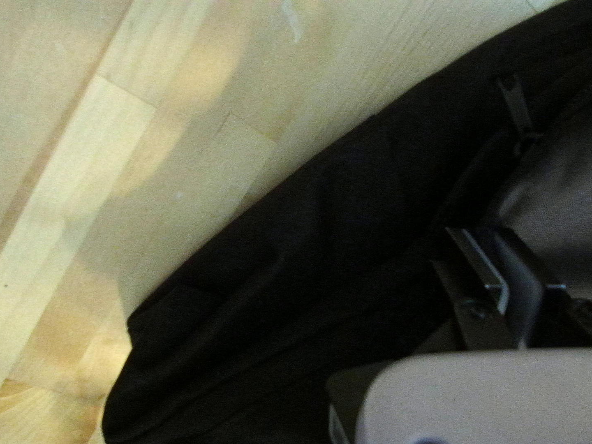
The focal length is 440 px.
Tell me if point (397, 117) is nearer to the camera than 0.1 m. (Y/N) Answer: N.
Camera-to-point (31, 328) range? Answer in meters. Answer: About 0.23 m.
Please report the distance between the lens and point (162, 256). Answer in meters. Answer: About 0.23 m.
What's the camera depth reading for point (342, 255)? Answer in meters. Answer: About 0.24 m.
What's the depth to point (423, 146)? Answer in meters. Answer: About 0.23 m.
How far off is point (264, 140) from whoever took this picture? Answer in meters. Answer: About 0.22 m.
